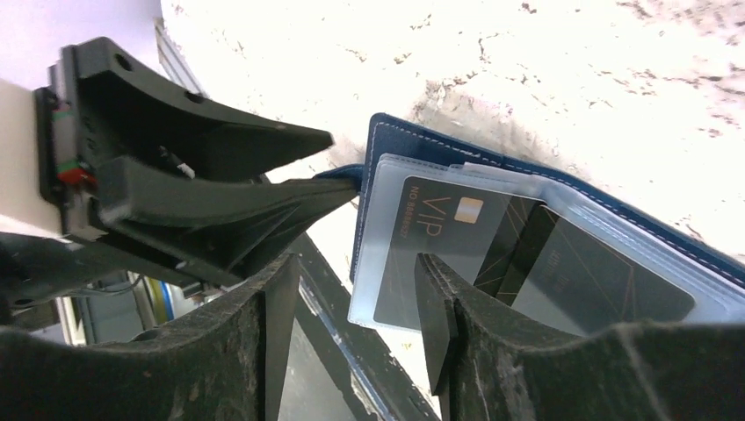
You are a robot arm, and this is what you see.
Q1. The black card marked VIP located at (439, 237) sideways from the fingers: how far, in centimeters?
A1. right: 3.3 centimeters

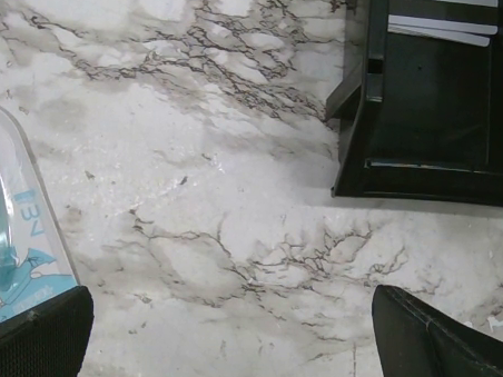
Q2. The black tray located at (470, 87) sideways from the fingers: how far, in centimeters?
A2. right: 14.7 centimeters

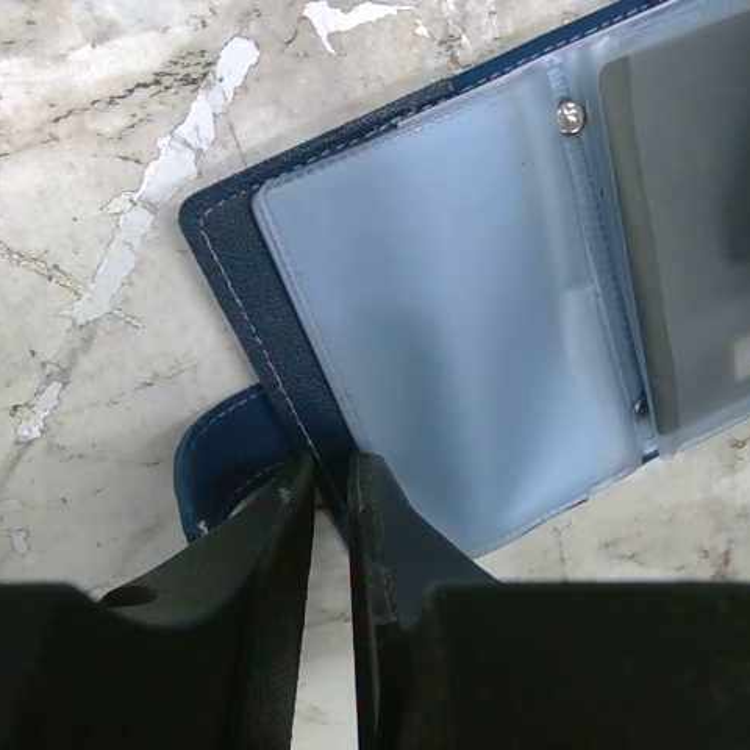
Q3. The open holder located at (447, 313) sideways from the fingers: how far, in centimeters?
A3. right: 2.4 centimeters

